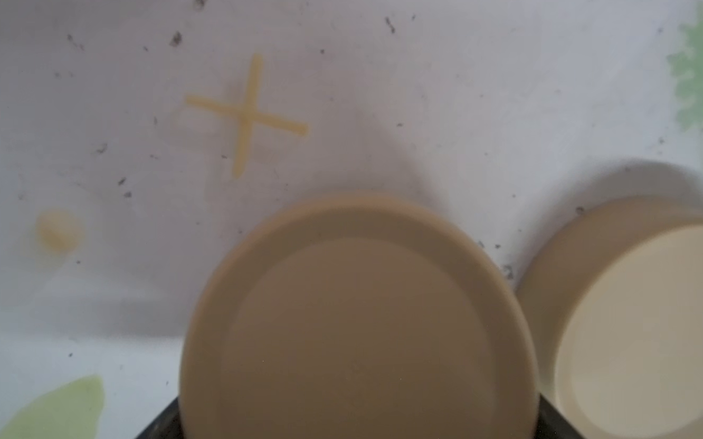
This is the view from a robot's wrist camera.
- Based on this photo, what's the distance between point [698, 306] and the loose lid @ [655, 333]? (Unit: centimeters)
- 1.5 centimeters
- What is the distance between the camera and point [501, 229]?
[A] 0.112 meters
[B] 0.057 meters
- [A]
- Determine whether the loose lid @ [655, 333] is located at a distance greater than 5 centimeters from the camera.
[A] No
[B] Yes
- [B]
